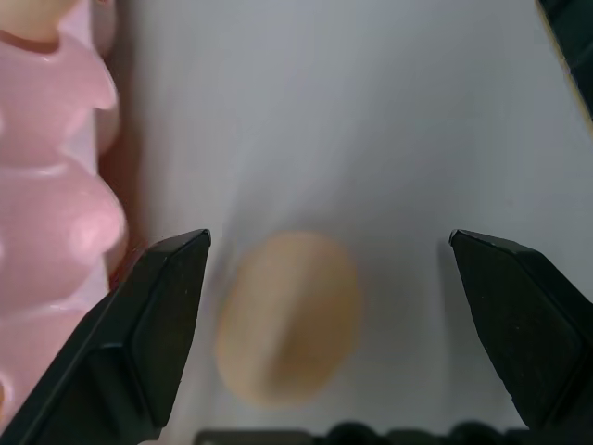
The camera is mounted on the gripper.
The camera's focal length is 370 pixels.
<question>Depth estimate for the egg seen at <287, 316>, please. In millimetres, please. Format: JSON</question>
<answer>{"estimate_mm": 105}</answer>
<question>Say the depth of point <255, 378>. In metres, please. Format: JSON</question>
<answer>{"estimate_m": 0.102}</answer>
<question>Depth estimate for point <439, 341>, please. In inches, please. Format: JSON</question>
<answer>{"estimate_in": 4.0}</answer>
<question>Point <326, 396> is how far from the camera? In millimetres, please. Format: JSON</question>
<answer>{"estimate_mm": 99}</answer>
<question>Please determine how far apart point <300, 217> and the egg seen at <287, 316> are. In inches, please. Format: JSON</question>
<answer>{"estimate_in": 1.2}</answer>
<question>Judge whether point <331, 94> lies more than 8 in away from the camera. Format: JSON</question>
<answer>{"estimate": false}</answer>
